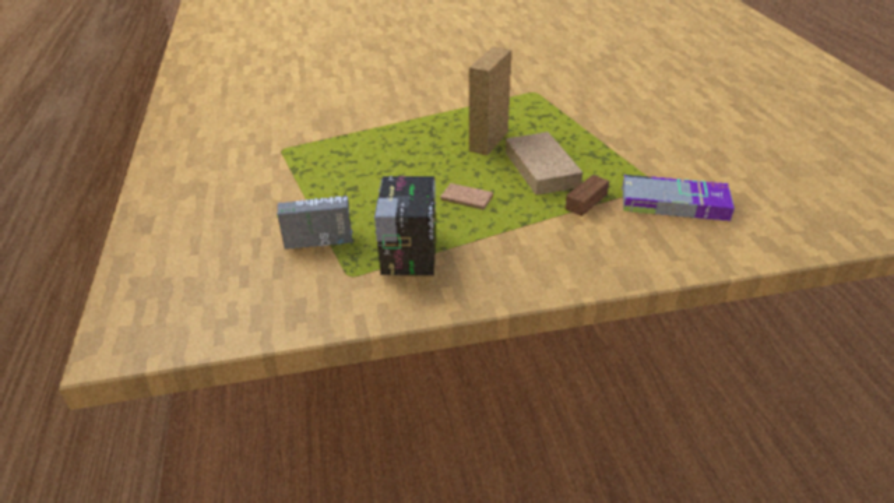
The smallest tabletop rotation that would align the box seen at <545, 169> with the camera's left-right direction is 74 degrees.
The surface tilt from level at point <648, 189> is 0 degrees.
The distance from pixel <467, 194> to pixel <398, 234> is 14.9 cm.
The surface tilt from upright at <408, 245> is 0 degrees.
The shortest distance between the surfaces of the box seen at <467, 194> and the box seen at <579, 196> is 8.0 cm.
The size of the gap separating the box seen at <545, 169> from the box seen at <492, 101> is 1.7 cm.
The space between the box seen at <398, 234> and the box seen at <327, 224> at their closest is 3.3 cm.
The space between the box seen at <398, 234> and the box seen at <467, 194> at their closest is 5.6 cm.
